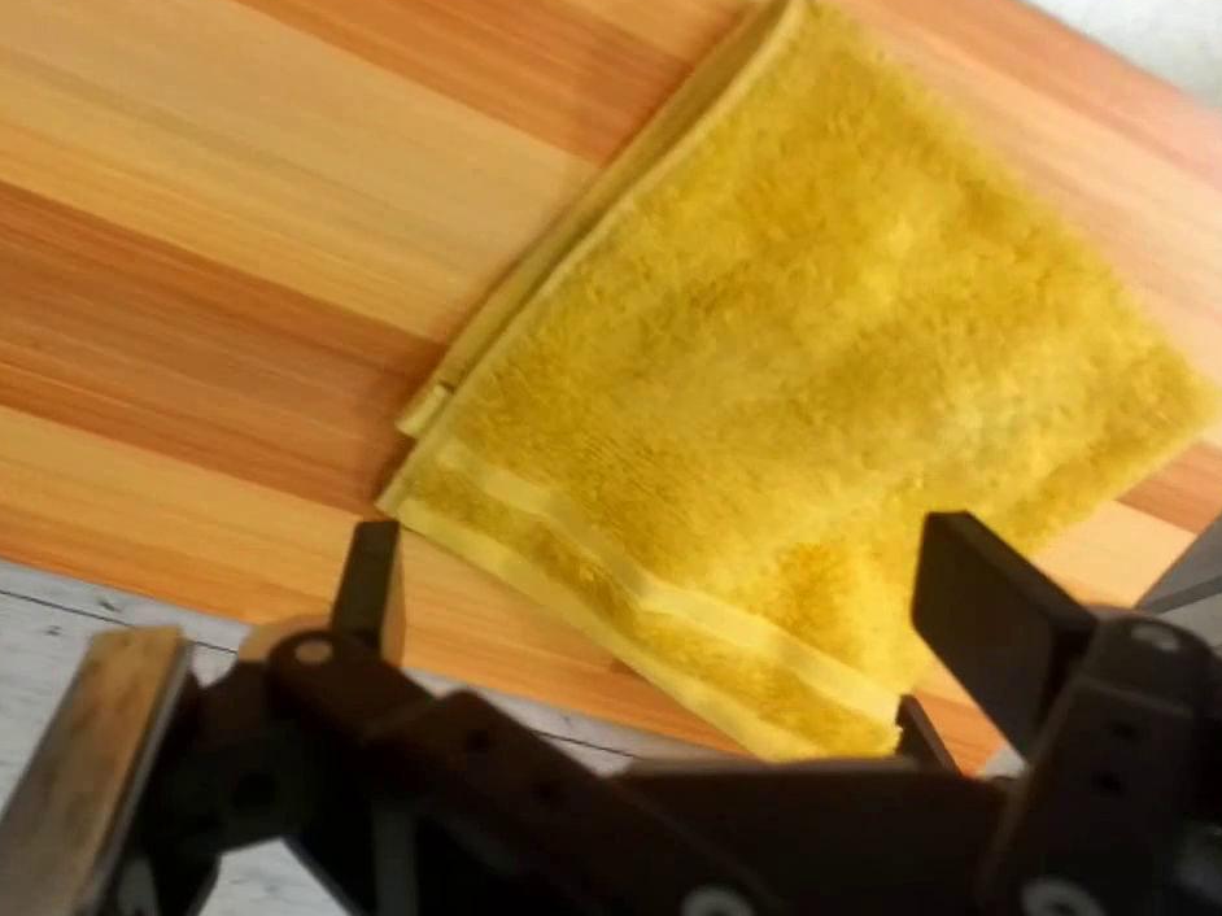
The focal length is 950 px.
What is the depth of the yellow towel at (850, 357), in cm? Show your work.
True size ≈ 17.3 cm
Endpoints: (592, 638), (1016, 179)
Apparent size = √((1016 - 592)² + (638 - 179)²) = 625 px
Distance = focal length × true size / apparent size = 950 × 17.3 / 625 = 26.3 cm
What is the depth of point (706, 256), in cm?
25.1
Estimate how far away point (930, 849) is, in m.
0.084
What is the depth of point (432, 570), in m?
0.288
